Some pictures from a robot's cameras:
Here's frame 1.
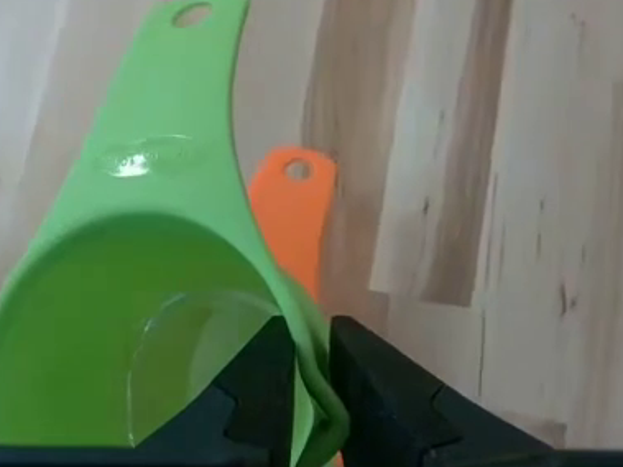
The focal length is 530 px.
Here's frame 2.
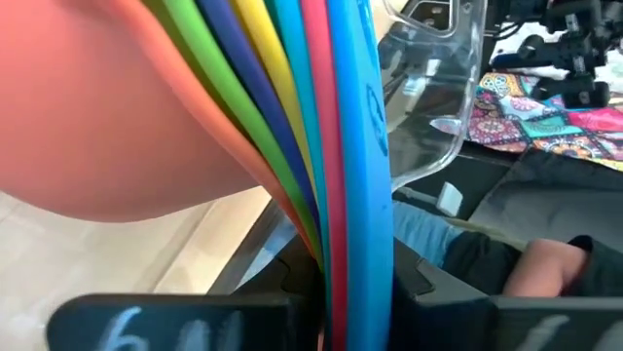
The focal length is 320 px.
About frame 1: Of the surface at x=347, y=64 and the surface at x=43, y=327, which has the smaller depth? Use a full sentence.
Of the surface at x=43, y=327 and the surface at x=347, y=64, the one nearer the lens is the surface at x=43, y=327.
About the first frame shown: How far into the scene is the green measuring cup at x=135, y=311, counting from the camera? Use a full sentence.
The green measuring cup at x=135, y=311 is at a depth of 134 millimetres.
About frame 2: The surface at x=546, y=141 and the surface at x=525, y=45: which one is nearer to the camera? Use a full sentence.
When the surface at x=546, y=141 and the surface at x=525, y=45 are compared by distance to the camera, the closer is the surface at x=525, y=45.
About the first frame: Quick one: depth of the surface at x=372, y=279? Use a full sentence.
The estimated depth of the surface at x=372, y=279 from the camera is 240 millimetres.
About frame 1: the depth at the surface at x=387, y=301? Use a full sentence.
The distance between the lens and the surface at x=387, y=301 is 238 millimetres.
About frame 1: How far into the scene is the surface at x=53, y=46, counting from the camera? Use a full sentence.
The camera sees the surface at x=53, y=46 at a depth of 272 millimetres.
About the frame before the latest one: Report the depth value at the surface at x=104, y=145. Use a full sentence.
The surface at x=104, y=145 lies at roughly 117 millimetres from the camera.
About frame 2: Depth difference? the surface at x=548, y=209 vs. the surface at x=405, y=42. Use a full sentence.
The camera's distance to the surface at x=548, y=209 is greater than its distance to the surface at x=405, y=42 by 1439 millimetres.
